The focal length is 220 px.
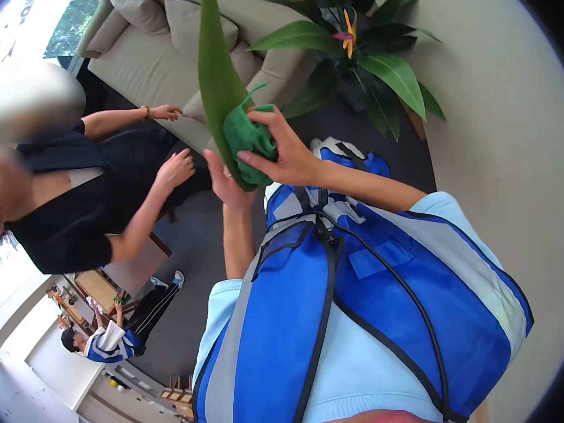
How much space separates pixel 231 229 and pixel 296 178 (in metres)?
0.159

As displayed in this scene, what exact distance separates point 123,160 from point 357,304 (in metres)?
0.695

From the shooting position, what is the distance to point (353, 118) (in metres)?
1.287

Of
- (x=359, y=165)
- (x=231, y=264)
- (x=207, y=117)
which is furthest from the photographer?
(x=359, y=165)

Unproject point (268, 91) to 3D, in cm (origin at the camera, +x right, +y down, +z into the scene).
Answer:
(-4.3, -42.6, 68.4)

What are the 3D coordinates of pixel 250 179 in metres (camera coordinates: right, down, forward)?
(-0.051, -0.053, 0.350)

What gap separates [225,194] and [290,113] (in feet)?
1.162

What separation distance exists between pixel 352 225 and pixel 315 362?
0.765 feet

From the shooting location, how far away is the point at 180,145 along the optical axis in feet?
3.368

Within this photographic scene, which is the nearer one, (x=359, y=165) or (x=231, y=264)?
(x=231, y=264)

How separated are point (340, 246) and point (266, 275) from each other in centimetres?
10.4

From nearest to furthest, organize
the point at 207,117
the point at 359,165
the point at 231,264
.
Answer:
1. the point at 207,117
2. the point at 231,264
3. the point at 359,165

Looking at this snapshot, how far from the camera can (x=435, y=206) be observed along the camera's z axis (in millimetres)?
286

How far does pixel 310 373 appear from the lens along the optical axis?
5.75 inches

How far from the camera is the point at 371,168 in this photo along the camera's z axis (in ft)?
1.436

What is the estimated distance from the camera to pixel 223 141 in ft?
0.947

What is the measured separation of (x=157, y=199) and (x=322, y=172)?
1.502 ft

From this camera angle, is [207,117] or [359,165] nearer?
[207,117]

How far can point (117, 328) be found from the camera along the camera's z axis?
4.008 feet

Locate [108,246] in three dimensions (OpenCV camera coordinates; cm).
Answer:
(-47.3, 9.5, 44.8)

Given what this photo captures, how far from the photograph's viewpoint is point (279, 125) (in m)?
0.284

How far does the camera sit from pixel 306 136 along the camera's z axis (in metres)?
1.581
